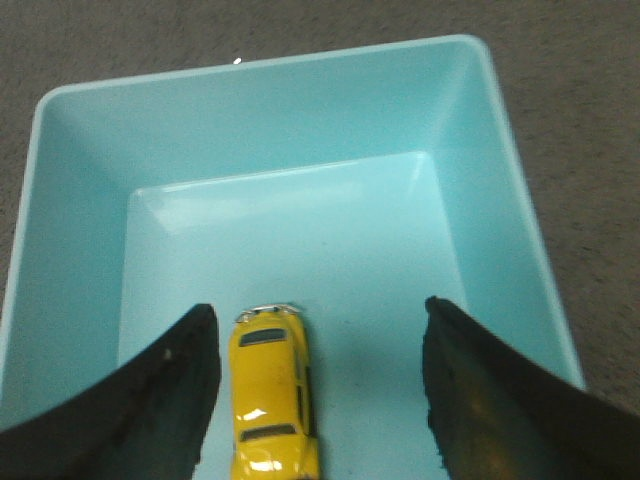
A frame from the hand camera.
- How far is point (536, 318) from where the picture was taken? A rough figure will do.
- about 217 mm
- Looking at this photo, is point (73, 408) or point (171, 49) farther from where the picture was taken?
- point (171, 49)
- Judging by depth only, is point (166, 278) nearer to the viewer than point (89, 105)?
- no
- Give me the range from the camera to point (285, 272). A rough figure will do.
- about 319 mm
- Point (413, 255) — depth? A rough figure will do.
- about 319 mm
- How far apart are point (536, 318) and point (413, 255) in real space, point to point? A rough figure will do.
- about 110 mm
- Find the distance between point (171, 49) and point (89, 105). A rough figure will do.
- about 164 mm
